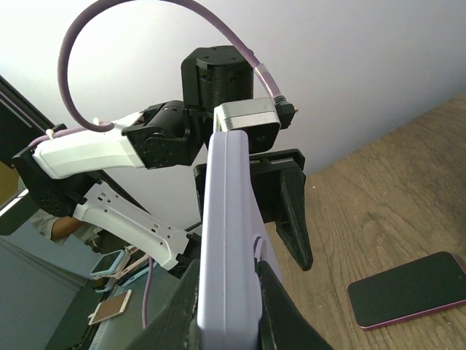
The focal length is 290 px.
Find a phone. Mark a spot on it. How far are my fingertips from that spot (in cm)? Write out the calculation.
Where the fingertips would meet: pixel (236, 277), depth ≈ 9.5 cm
Phone: pixel (427, 284), depth ≈ 36.3 cm
Ahead = object depth − fingertip depth = 36.3 − 9.5 = 26.8 cm
Right of the fingertips ≈ 25.2 cm
Down from the fingertips ≈ 10.7 cm
Distance = √(ahead² + right² + down²) = √(26.8² + 25.2² + 10.7²) = 38.3 cm
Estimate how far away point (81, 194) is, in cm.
46.2
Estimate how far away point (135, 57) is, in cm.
63.8
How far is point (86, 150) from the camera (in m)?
0.38
